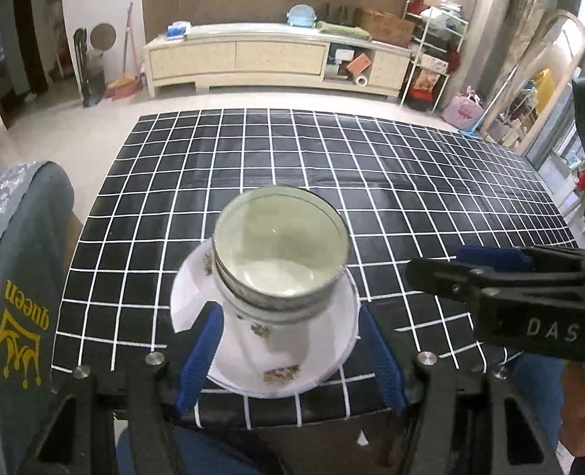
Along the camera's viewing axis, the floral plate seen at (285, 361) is 236 mm out.
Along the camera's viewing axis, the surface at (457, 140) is 613 mm out.
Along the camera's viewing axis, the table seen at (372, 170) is 460 mm out.
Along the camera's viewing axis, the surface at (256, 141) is 472 mm out.
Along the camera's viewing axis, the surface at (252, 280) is 175 mm out.
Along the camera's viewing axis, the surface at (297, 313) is 183 mm out.
